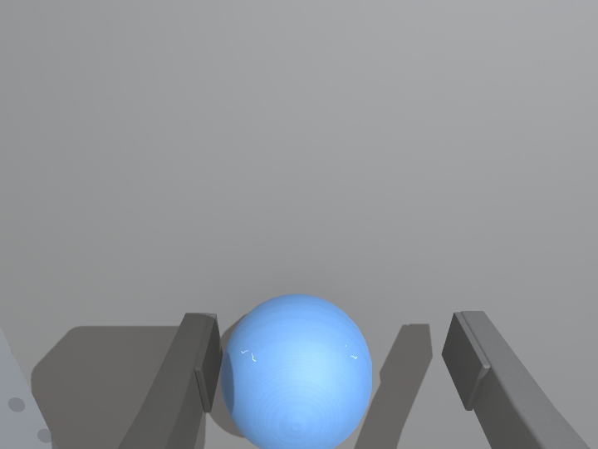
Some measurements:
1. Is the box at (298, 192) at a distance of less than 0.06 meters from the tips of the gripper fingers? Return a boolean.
true
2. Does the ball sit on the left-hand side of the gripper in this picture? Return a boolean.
true
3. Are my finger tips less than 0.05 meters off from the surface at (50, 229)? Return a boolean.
false
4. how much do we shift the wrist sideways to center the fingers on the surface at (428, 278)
0.031 meters to the right
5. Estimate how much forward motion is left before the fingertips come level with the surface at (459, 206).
0.025 meters
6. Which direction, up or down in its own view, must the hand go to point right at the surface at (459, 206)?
up
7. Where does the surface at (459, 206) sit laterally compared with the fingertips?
0.039 meters to the right
